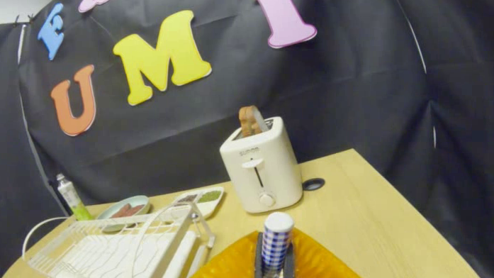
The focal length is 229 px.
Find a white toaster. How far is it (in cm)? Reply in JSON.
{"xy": [261, 165], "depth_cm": 39.6}
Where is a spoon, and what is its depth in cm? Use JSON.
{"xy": [276, 242], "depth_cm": 9.9}
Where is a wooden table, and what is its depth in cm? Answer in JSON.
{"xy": [381, 235], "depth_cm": 26.7}
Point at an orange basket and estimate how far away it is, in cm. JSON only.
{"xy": [321, 267], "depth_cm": 9.4}
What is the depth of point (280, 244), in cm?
10.0
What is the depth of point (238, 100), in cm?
71.6
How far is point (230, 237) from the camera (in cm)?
37.6
